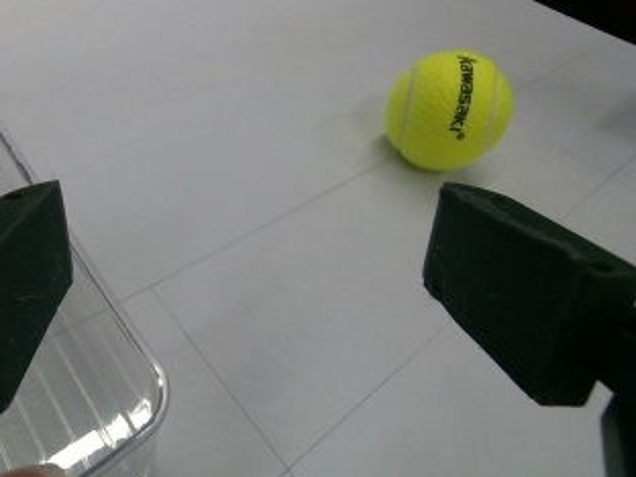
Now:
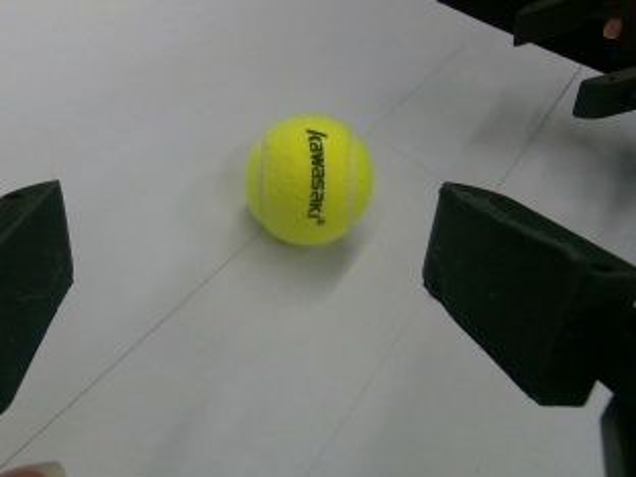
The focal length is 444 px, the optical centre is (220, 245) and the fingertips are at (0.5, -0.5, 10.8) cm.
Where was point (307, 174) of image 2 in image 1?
[456, 89]
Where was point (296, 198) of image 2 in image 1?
[443, 110]
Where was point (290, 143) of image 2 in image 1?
[442, 64]
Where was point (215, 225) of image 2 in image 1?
[350, 146]
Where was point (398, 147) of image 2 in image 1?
[521, 120]
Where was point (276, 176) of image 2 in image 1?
[425, 91]
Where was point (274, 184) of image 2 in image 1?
[422, 98]
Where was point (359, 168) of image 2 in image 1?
[503, 93]
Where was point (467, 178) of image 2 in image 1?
[592, 154]
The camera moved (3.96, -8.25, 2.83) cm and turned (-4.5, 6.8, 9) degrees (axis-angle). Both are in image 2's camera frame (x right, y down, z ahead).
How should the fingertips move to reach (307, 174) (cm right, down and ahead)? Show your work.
Same point in image 1: (456, 89)
Lens distortion: small
Without the rotation = (456, 89) rotated by (4.5, -6.8, -9) degrees = (370, 27)
Shift in y = 27 − 174 = -147 px
Pixels from centre = 27 − 245 = -218 px
Depth = (focal length × move down − pixels from centre × move ahead) / shift = (444 × (-8.25) − (-218) × 2.83) / (-147) = (-3663 − (-616.94)) / (-147) = -3046.06 / (-147) = 20.7 cm
Right of the camera = (x − centre x) × depth / focal length = (307 − 220) × 20.7 / 444 = 4.1 cm
Down from the camera = (y − centre y) × depth / focal length = (174 − 245) × 20.7 / 444 = -3.3 cm
Offset = (right, down, depth) − fingertips = (4.1, -3.3, 20.7) − (0.5, -0.5, 10.8) = (3.6, -2.8, 9.9) cm
Between the fingers? no
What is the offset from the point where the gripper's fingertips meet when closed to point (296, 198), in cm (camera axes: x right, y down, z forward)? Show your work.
Same point in image 1: (443, 110)
Lens distortion: small
Without the rotation = (443, 110) rotated by (4.5, -6.8, -9) degrees = (361, 50)
Shift in y = 50 − 198 = -148 px
Pixels from centre = 50 − 245 = -195 px
Depth = (focal length × move down − pixels from centre × move ahead) / shift = (444 × (-8.25) − (-195) × 2.83) / (-148) = (-3663 − (-551.85)) / (-148) = -3111.15 / (-148) = 21.0 cm
Right of the camera = (x − centre x) × depth / focal length = (296 − 220) × 21.0 / 444 = 3.6 cm
Down from the camera = (y − centre y) × depth / focal length = (198 − 245) × 21.0 / 444 = -2.2 cm
Offset = (right, down, depth) − fingertips = (3.6, -2.2, 21.0) − (0.5, -0.5, 10.8) = (3.1, -1.7, 10.2) cm
Between the fingers? no
